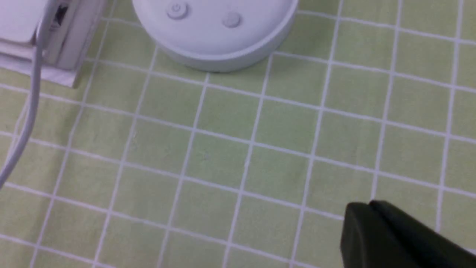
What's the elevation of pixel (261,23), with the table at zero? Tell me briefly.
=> Pixel (261,23) is 2.8 centimeters above the table.
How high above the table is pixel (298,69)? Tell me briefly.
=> Pixel (298,69) is 0.0 centimeters above the table.
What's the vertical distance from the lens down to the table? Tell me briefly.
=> The lens's height over the table is 26.1 centimeters.
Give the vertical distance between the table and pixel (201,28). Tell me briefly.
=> Measured up from the table, pixel (201,28) is at 2.9 centimeters.
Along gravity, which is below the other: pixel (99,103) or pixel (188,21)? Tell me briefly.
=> Of pixel (99,103) and pixel (188,21), pixel (99,103) is lower.
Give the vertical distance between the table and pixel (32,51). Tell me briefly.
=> Relative to the table, the height of pixel (32,51) is 2.5 centimeters.
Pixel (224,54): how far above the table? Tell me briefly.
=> Measured up from the table, pixel (224,54) is at 2.6 centimeters.
